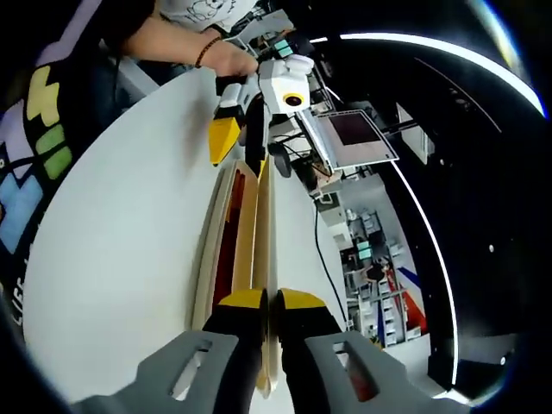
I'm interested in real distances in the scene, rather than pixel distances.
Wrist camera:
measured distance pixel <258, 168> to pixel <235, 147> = 6.2 cm.
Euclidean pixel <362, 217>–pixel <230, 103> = 524.6 cm.
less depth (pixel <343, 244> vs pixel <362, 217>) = Pixel <343, 244>.
